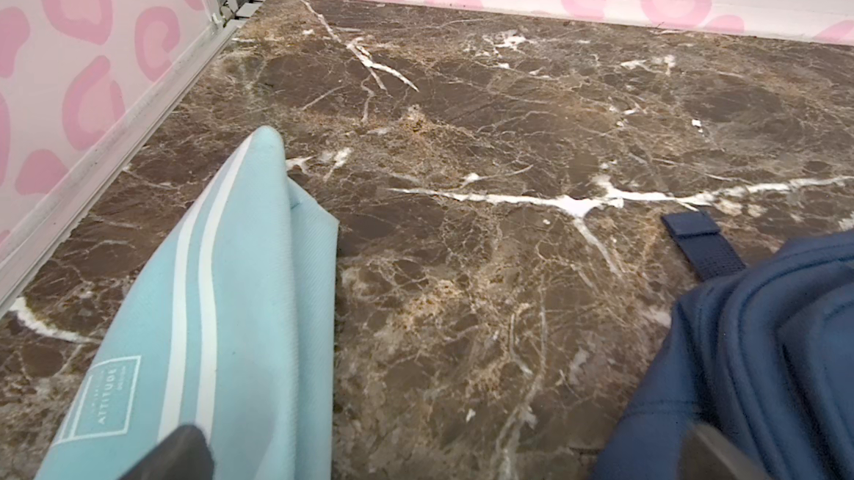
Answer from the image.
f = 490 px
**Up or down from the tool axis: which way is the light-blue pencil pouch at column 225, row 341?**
down

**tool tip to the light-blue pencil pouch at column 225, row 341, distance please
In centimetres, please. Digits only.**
8.4

